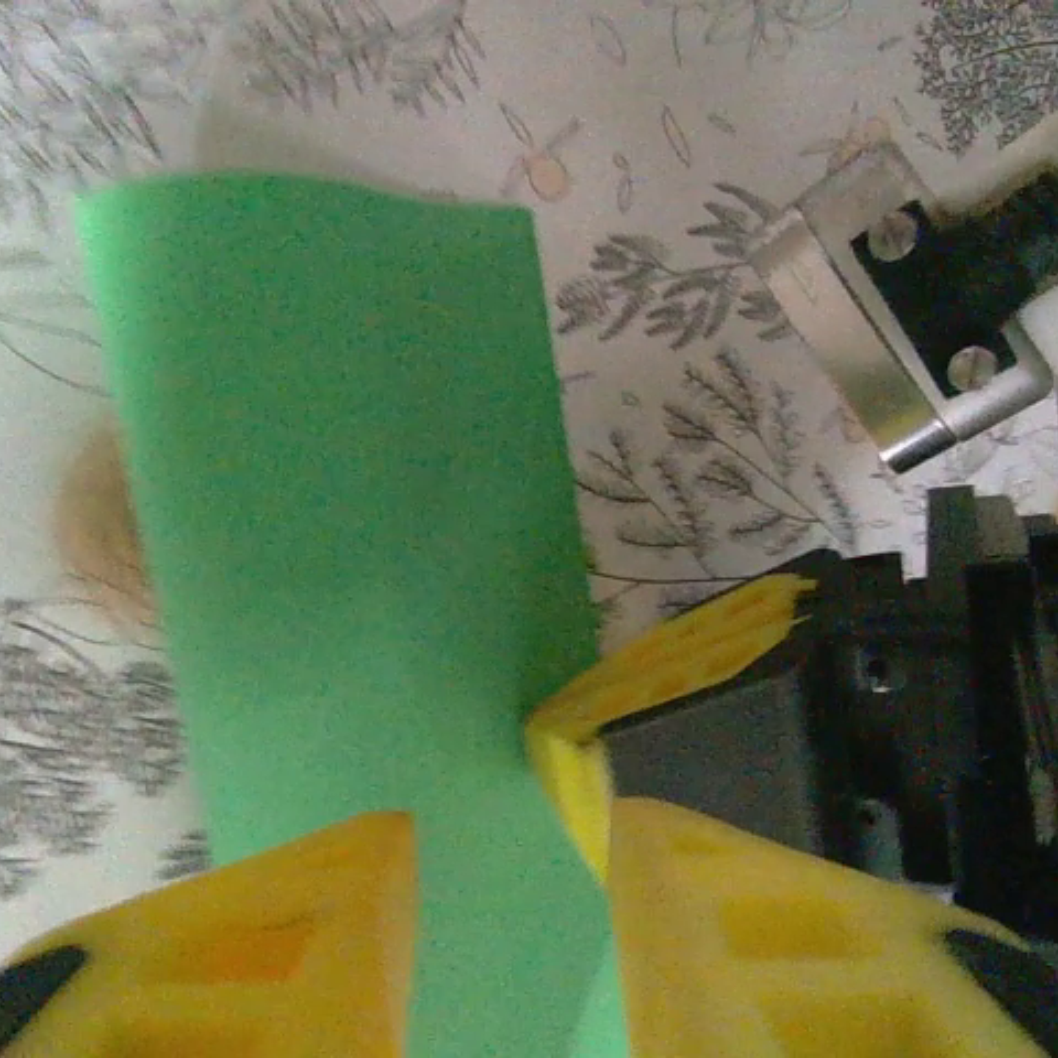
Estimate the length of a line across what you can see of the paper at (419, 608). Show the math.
Actual span ≈ 8.3 cm
Edges: (171, 647), (585, 583)
Span in pixels = √((585 - 171)² + (647 - 583)²) = 419 px
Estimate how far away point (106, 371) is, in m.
0.140
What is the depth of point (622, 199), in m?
0.183
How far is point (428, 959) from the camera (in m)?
0.170
